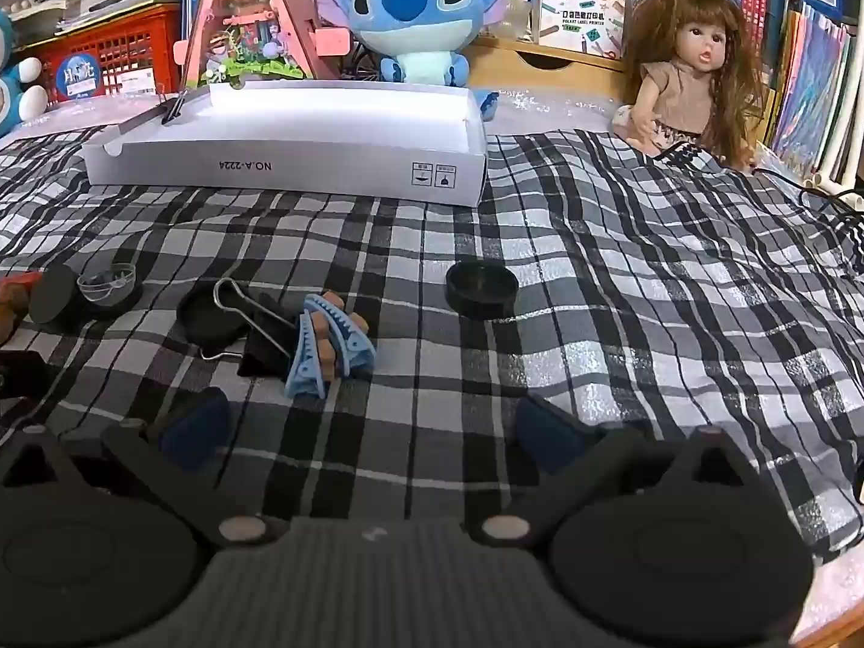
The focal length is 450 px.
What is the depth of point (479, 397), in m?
0.162
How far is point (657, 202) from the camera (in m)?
0.305
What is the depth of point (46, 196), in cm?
28.7
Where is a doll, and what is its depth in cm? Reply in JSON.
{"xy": [690, 68], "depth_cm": 37.7}
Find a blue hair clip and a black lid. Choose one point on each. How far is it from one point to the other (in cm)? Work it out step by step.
Blue hair clip: at (329, 348), depth ≈ 16.4 cm
Black lid: at (480, 287), depth ≈ 20.8 cm
Gap across the image ≈ 7.0 cm
Depth gap = 20.8 - 16.4 = 4.4 cm
Straight-line distance = √(gap across the image² + depth gap²) = √(7.0² + 4.4²) = 8.3 cm
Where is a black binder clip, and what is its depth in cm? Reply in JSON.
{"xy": [259, 332], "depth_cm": 17.1}
